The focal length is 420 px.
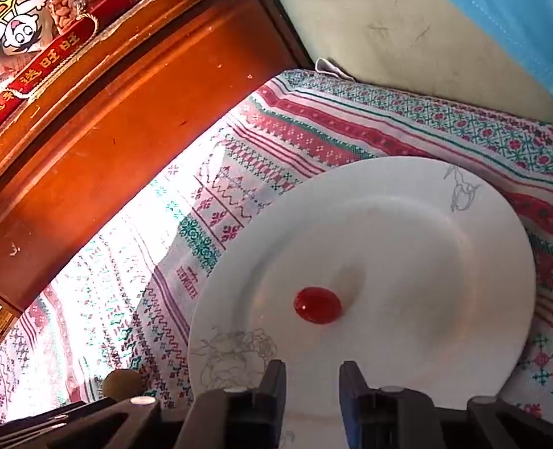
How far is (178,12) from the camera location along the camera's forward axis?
0.362 m

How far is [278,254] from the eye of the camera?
0.914 ft

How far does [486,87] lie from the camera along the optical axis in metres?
0.257

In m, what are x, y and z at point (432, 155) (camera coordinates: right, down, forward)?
(0.102, -0.047, 0.265)

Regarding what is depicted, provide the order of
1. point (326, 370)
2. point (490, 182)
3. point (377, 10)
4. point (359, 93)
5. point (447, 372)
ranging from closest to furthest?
point (447, 372)
point (326, 370)
point (490, 182)
point (377, 10)
point (359, 93)

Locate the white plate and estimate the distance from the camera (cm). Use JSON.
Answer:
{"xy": [456, 253], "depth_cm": 20.8}

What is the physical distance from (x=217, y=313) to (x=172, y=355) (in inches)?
1.86

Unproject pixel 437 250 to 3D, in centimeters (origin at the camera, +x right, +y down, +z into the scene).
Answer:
(8.6, 1.3, 21.6)

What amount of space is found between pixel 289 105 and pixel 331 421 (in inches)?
12.38

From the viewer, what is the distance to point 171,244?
1.170 feet

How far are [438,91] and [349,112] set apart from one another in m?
0.078

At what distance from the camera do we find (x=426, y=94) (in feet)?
1.072

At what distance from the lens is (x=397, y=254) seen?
0.754ft

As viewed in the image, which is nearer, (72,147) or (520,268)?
(520,268)

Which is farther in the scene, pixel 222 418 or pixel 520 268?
pixel 520 268

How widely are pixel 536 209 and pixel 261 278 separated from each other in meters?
0.172

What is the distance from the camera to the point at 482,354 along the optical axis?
16.1cm

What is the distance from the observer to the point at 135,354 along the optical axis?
0.954 feet
